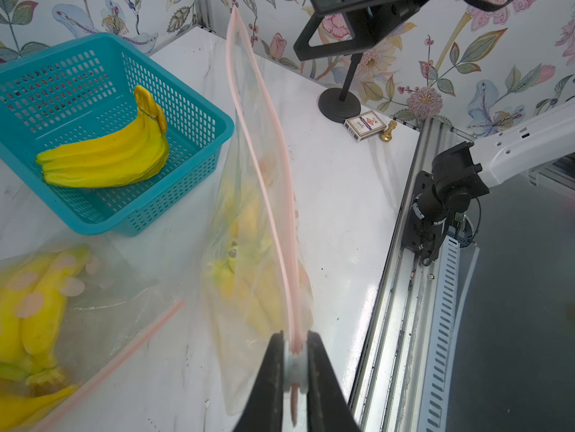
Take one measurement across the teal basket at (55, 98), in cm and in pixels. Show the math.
Actual size ≈ 33.8 cm
Opposite edges: (32, 54), (177, 200)
Size in pixels = √((177 − 32)² + (200 − 54)²) = 206 px
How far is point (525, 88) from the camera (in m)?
0.552
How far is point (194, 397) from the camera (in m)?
0.314
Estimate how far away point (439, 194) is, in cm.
41.8
